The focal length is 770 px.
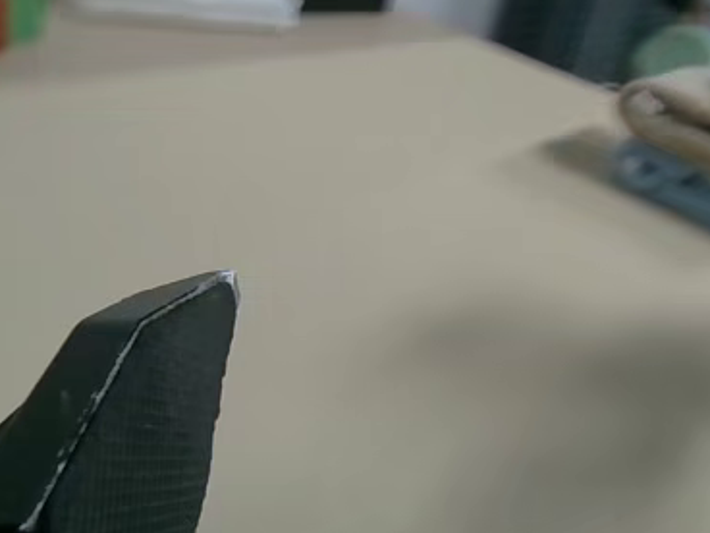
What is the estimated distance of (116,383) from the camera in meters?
0.071

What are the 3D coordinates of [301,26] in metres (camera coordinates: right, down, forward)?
(-0.052, -0.239, 0.753)

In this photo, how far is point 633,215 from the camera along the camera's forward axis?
495 millimetres

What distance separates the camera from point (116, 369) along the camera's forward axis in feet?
0.234

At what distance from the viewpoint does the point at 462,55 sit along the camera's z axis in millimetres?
780

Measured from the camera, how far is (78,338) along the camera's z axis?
77 mm

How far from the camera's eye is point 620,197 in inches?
20.41

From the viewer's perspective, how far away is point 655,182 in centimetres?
52.9

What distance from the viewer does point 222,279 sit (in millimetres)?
101

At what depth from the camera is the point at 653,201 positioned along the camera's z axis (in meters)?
0.524
